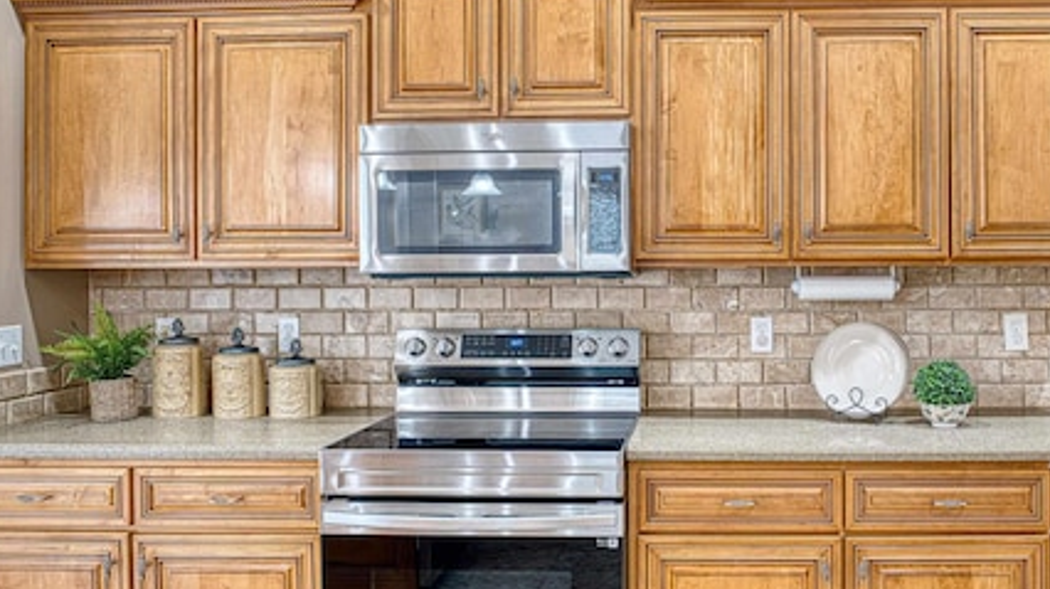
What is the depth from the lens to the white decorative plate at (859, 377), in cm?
302.7
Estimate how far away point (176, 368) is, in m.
3.100
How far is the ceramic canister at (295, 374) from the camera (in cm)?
308.8
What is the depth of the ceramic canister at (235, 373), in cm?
308.8
